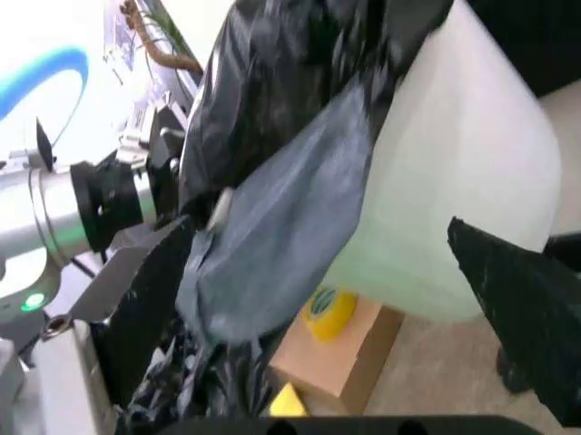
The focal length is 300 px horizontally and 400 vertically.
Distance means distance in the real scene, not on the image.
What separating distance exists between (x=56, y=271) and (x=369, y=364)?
0.496 metres

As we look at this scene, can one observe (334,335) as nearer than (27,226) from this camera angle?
No

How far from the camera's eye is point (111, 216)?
272 millimetres

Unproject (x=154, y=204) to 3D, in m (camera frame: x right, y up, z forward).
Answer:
(-0.129, 0.012, 0.288)

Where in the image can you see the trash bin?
[453, 181]

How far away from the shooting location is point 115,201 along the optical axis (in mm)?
273

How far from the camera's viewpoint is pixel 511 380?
0.392 m

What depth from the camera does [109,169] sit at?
279mm

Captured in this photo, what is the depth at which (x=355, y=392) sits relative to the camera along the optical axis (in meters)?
0.532

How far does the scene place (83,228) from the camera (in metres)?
0.257

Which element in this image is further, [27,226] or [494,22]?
[494,22]

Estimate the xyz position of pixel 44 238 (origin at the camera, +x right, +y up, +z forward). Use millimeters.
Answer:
(-200, -11, 241)

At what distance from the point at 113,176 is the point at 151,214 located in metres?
0.043

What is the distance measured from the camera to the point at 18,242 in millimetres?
235

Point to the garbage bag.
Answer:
(272, 109)

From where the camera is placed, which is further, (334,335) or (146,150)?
(334,335)

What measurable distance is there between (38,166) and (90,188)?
0.048 metres

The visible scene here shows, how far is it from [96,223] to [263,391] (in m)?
0.597

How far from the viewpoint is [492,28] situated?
0.330 metres
